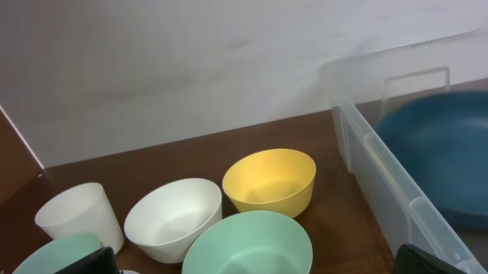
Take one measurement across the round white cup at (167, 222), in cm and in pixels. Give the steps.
Physical size ≈ 11.6 cm
Opposite edges: (143, 249), (207, 180)
Size in pixels = √((207 - 143)² + (249 - 180)²) = 94 px
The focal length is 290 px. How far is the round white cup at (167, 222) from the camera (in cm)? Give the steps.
Depth = focal length · physical size / size in pixels = 290 · 11.6 / 94 = 35.8 cm
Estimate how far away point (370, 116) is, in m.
0.446
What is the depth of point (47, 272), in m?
0.269
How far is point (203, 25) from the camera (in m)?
0.536
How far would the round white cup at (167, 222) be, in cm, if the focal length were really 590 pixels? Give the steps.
Depth = focal length · physical size / size in pixels = 590 · 11.6 / 94 = 72.8 cm
